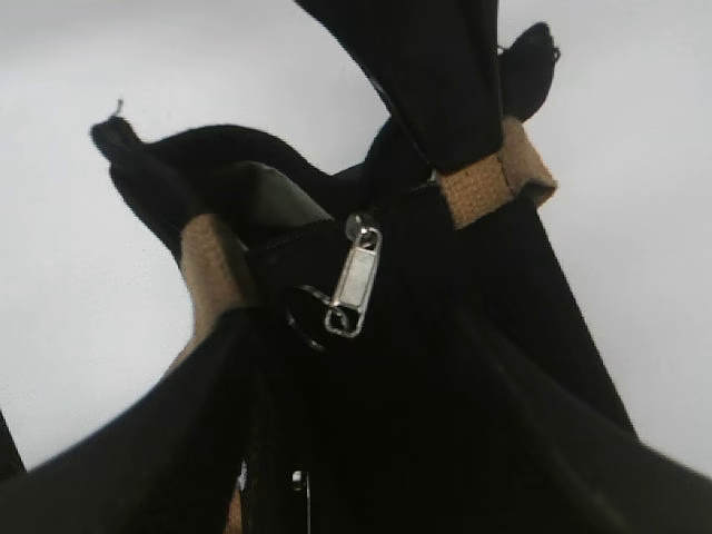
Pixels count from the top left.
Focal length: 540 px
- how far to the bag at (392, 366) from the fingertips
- Distance is 1.0 centimetres.
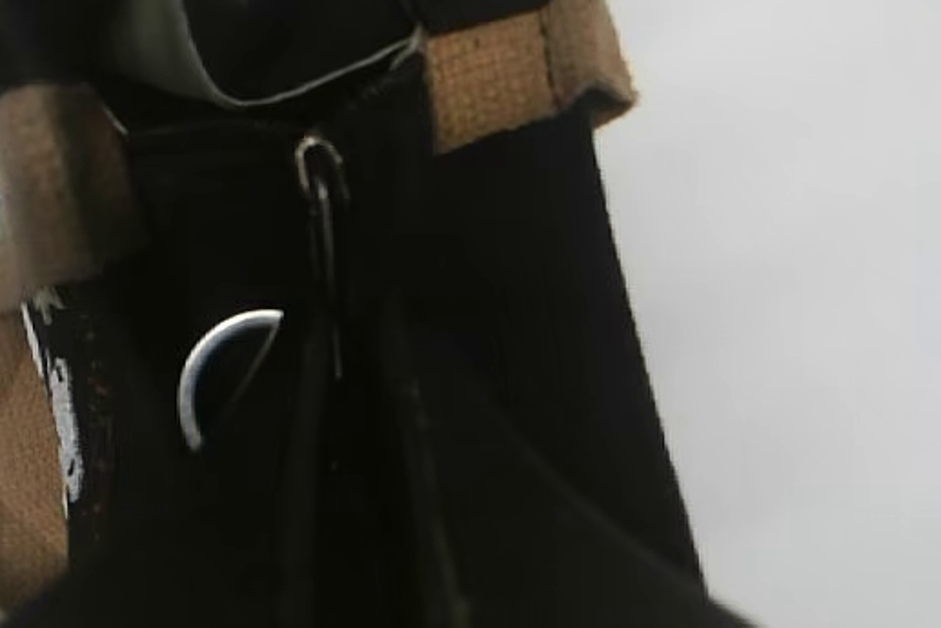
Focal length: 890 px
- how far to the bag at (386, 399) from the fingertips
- Distance is 2.8 centimetres.
